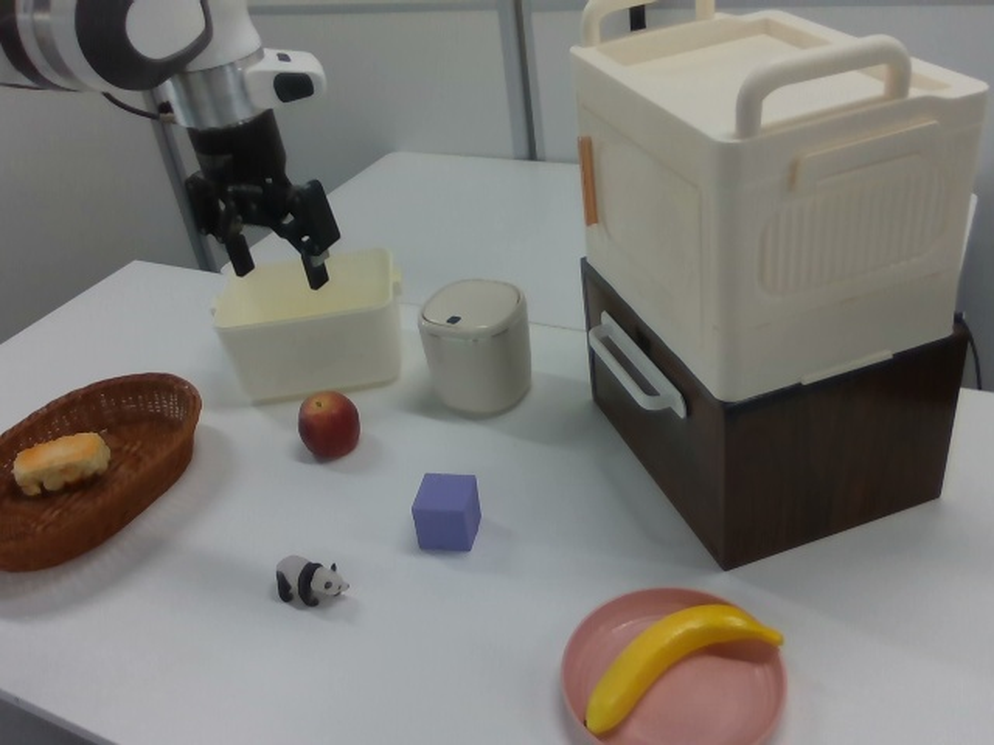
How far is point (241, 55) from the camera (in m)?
0.762
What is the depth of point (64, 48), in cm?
65.4
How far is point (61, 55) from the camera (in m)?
0.660
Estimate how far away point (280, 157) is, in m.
0.824
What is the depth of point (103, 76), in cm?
66.4
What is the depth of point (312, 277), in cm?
87.0
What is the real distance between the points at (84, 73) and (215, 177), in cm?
15.8
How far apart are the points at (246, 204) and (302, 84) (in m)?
0.128
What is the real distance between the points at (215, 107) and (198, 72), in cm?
3.0
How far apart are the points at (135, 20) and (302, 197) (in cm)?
20.1
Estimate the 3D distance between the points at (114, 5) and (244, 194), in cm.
22.5
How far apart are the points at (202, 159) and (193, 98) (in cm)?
6.1
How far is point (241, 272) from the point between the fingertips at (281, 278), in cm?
4.4
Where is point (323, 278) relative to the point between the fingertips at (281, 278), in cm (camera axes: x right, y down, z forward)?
4.7, 0.3, -3.4
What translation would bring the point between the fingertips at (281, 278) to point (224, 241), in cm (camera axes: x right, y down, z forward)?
-5.2, -3.4, -1.2
